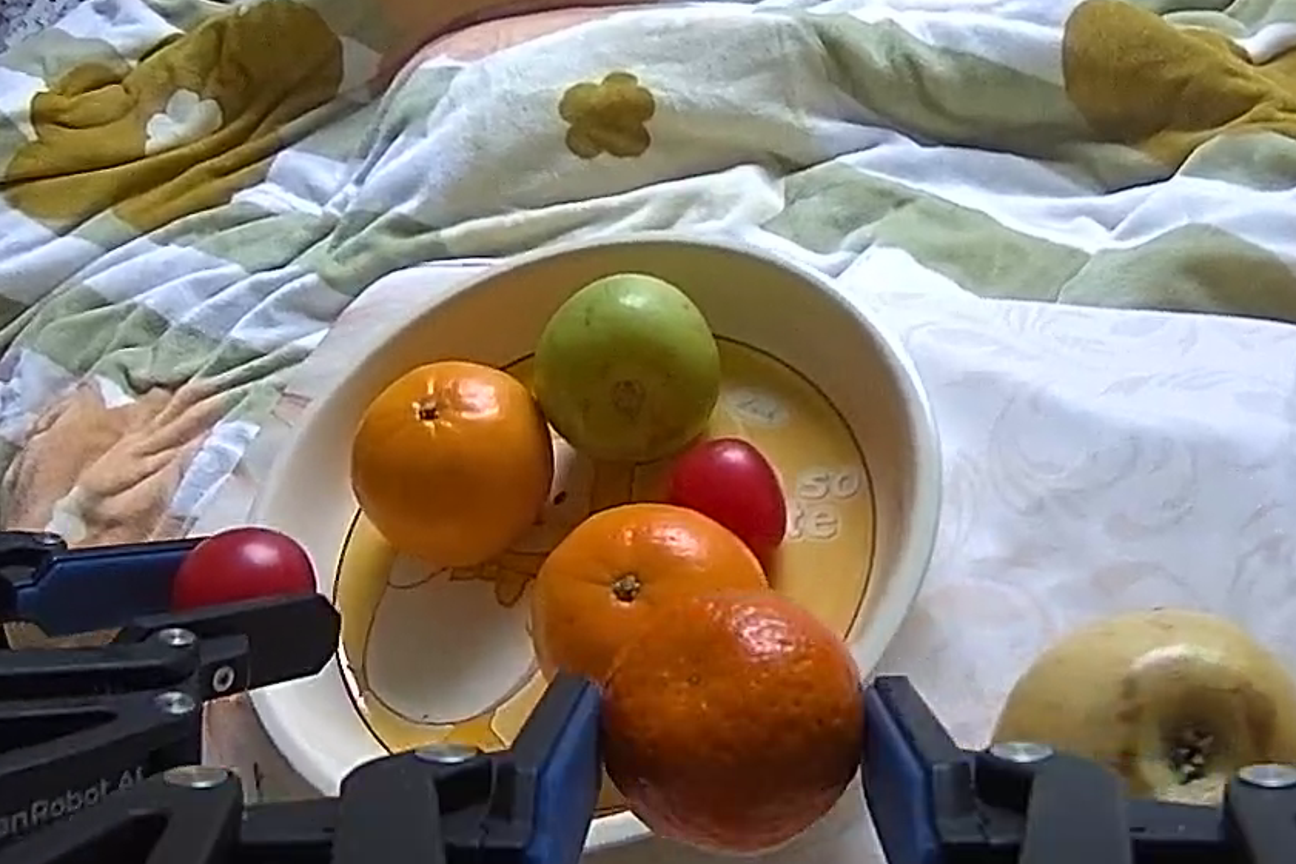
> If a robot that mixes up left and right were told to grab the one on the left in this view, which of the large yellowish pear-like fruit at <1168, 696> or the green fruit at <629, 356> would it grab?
the large yellowish pear-like fruit
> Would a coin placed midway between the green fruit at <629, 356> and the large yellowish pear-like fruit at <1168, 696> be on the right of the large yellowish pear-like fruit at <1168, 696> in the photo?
no
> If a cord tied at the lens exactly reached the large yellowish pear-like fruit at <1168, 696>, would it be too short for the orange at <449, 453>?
yes
